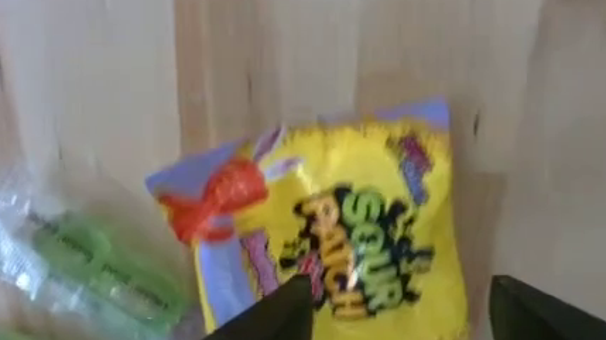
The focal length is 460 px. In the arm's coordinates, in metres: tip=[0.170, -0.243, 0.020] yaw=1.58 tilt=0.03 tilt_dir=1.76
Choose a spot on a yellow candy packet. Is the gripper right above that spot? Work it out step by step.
Yellow candy packet: pixel (315, 201)
Spot straight below the gripper: (397, 265)
Gap right in the picture ≈ -0.022 m
Gap up in the picture ≈ 0.018 m
Picture right, in the arm's axes = (cos(yaw), sin(yaw)) = (cos(1.58), sin(1.58)) = (-0.009, 1.000)
Picture up, in the arm's axes = (-sin(yaw), cos(yaw)) = (-1.000, -0.009)
Move = gap right × picture right + gap up × picture up = -0.022 × (-0.009, 1.000) + 0.018 × (-1.000, -0.009) = (-0.018, -0.022) m
Goal = tip + move = (0.170, -0.243) + (-0.018, -0.022) = (0.152, -0.265) m
Length of the move = √((-0.018)² + (-0.022)²) = 0.028 m
Lined up (within 0.02 m)? 0.028 ≥ 0.02, so no
